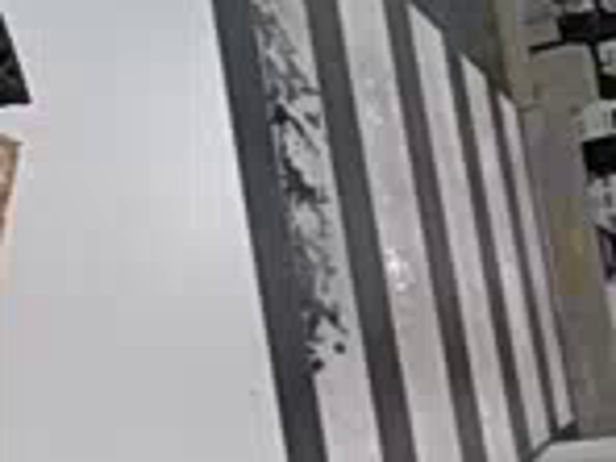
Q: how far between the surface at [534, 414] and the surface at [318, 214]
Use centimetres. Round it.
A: Going straight from the surface at [534, 414] to the surface at [318, 214] covers 279 centimetres.
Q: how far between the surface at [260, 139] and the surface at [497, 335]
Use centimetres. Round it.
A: Going straight from the surface at [260, 139] to the surface at [497, 335] covers 244 centimetres.
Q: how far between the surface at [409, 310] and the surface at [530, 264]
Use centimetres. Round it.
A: Going straight from the surface at [409, 310] to the surface at [530, 264] covers 257 centimetres.
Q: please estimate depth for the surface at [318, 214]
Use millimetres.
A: The surface at [318, 214] appears at a camera distance of 2772 millimetres.
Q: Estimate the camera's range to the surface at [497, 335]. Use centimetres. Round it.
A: From where the picture was taken, the surface at [497, 335] is about 454 centimetres away.
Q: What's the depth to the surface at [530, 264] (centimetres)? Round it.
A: Along the camera's viewing axis, the surface at [530, 264] is 571 centimetres out.
